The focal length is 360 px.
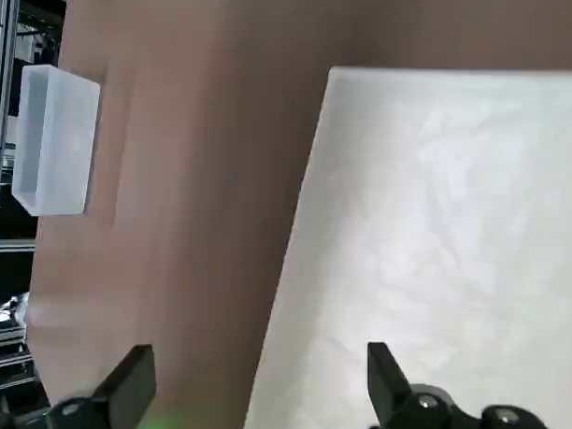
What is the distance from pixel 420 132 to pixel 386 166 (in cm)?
4.0

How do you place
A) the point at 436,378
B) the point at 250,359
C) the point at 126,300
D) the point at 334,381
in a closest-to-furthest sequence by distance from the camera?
the point at 436,378 < the point at 334,381 < the point at 250,359 < the point at 126,300

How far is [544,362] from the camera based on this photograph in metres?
0.245

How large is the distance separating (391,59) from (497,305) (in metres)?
0.225

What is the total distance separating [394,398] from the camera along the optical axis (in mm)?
104

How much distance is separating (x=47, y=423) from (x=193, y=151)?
0.464m

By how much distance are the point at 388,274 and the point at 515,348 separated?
0.106m

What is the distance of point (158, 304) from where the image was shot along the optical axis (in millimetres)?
573

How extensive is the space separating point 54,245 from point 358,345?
0.874 meters

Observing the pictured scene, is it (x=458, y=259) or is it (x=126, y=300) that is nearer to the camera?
(x=458, y=259)

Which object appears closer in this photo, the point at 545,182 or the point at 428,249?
the point at 545,182

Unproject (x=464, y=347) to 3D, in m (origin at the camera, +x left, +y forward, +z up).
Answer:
(-0.137, 0.277, -0.103)

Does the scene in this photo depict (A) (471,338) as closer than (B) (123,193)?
Yes

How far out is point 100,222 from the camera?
731 millimetres

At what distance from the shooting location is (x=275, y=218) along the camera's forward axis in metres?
0.413

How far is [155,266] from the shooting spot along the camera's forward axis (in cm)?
58.2

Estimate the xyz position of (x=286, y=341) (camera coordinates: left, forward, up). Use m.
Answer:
(0.000, 0.396, -0.140)

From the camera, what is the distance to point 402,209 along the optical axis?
314 millimetres

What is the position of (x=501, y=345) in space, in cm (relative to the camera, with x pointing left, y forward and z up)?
(-15.6, 26.1, -9.5)

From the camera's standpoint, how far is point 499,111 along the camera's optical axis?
26.5 centimetres

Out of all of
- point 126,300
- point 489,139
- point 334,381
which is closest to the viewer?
point 489,139

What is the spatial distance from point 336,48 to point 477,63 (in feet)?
0.461

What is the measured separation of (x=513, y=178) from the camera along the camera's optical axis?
10.18 inches
